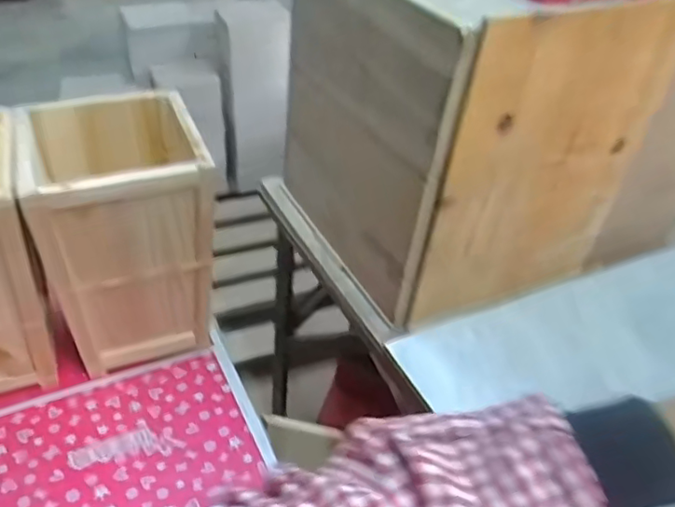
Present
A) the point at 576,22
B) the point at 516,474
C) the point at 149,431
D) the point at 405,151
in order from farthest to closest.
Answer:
1. the point at 149,431
2. the point at 405,151
3. the point at 576,22
4. the point at 516,474

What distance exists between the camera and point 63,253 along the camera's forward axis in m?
0.77

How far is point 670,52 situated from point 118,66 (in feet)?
5.43

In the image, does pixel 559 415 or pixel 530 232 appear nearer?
pixel 559 415

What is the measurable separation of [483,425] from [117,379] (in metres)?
0.79

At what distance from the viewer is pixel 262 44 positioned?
1693 millimetres

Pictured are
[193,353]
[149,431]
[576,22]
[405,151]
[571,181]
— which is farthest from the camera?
[193,353]

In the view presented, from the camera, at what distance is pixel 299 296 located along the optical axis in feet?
3.75

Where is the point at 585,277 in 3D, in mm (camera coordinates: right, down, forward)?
(337, 33, 839)

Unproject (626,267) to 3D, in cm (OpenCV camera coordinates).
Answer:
(41.3, 2.1, 88.5)

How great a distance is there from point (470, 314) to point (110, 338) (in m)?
0.55

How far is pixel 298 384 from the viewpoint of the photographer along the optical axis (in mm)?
1473

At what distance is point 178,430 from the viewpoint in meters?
0.89

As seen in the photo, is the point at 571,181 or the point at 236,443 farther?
the point at 236,443

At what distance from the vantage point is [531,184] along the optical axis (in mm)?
678

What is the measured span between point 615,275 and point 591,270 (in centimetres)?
4.1

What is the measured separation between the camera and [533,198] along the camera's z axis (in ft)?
2.28

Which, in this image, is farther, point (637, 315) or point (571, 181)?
point (637, 315)

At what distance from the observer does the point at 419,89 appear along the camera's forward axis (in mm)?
589

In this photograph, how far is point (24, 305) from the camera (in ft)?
2.60

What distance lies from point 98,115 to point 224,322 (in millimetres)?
814

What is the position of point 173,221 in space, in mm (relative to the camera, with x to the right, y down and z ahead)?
(-228, -45, 811)

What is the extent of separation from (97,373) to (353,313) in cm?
47.4
